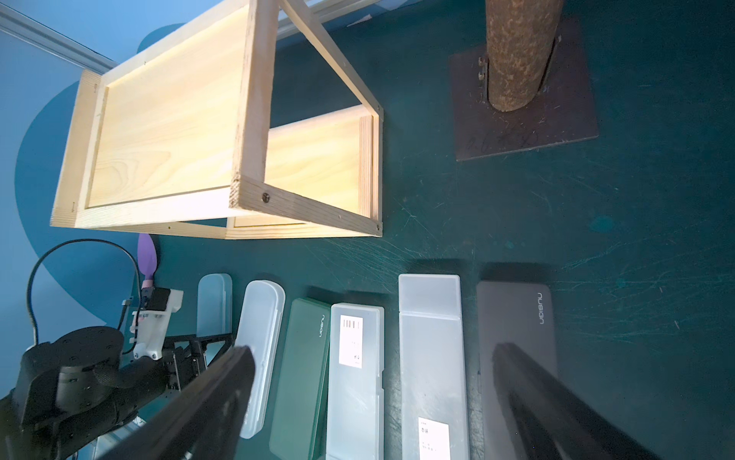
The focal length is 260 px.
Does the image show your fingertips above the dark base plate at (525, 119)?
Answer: no
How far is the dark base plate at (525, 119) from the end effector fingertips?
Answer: 32.1 centimeters
